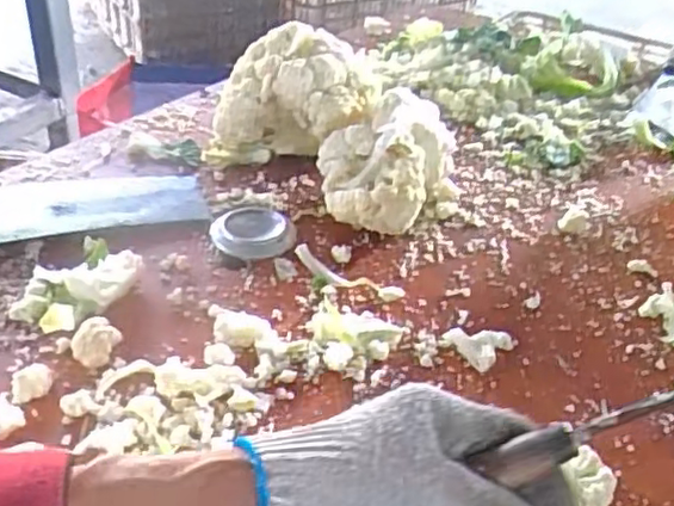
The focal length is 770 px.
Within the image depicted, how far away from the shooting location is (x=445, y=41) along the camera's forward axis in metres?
0.828

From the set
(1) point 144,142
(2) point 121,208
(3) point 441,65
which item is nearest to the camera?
(2) point 121,208

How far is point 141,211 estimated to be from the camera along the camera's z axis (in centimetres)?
59.4

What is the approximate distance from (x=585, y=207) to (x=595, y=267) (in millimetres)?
81

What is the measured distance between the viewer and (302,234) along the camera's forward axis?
22.43 inches

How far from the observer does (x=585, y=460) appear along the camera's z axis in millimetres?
388

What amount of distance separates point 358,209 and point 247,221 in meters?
0.085

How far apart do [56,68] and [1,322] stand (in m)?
0.845

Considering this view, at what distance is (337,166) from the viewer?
572 millimetres

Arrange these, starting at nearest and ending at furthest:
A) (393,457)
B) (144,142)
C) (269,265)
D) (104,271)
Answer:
(393,457)
(104,271)
(269,265)
(144,142)

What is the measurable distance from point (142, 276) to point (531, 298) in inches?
10.48

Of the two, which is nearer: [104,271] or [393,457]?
[393,457]

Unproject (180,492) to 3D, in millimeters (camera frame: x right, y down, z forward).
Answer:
(-60, 91, 292)

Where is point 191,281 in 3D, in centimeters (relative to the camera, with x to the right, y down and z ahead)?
(-9.9, 1.9, 52.0)

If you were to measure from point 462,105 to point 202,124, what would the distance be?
251 mm

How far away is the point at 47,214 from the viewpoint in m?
0.601

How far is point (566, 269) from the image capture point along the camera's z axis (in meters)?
0.561

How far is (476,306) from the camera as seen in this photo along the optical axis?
0.520 m

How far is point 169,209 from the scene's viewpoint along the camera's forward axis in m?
0.594

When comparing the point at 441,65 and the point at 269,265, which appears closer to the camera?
the point at 269,265

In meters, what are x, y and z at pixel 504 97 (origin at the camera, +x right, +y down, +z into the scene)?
(0.162, -0.151, 0.751)

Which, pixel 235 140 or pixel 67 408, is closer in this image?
pixel 67 408

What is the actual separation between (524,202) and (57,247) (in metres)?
0.365
